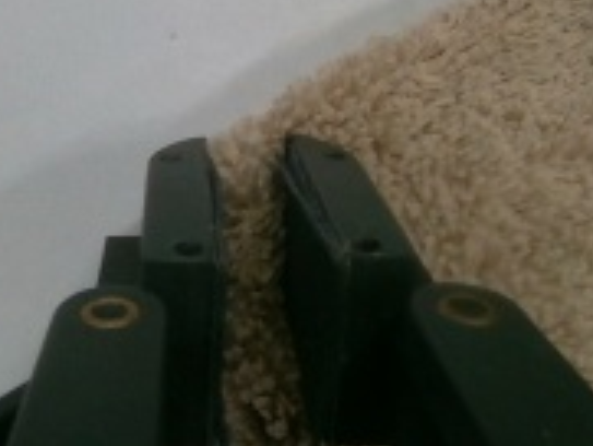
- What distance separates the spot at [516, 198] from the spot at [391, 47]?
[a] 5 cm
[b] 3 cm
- [b]
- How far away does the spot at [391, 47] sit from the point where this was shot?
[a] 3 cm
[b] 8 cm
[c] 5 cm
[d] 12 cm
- [d]
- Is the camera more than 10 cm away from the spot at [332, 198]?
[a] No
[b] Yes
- [a]
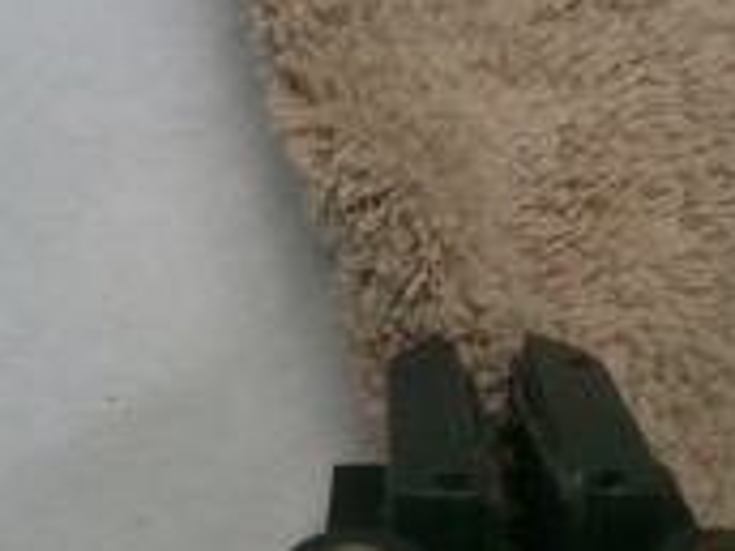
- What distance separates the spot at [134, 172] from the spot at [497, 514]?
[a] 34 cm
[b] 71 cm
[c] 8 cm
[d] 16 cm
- [c]
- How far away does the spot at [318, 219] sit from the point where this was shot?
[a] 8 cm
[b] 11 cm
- [b]
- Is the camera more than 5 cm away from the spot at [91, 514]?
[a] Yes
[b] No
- [a]
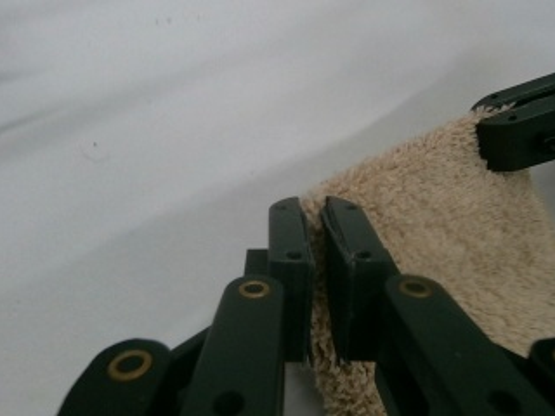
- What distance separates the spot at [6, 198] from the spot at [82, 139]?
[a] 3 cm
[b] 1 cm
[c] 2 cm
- [a]
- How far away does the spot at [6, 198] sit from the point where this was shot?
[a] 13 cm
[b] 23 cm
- [a]
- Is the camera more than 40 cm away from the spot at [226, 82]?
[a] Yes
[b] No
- [b]
